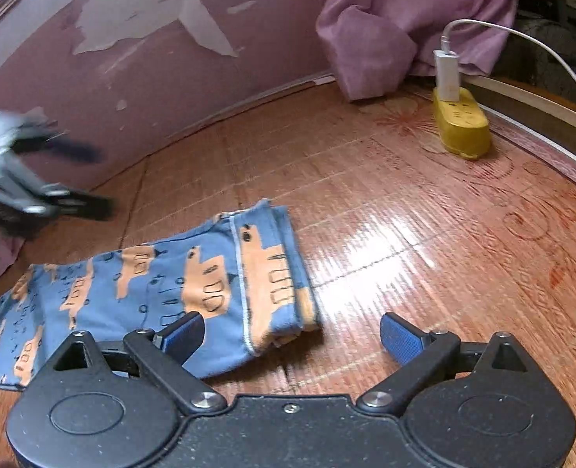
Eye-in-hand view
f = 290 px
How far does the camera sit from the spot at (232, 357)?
15.8 cm
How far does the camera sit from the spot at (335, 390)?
13.4 cm
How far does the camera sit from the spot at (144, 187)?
42.0 cm
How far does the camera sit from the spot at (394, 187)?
24.0 cm
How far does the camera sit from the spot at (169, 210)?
33.2 cm
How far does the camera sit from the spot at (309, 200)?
26.3 cm
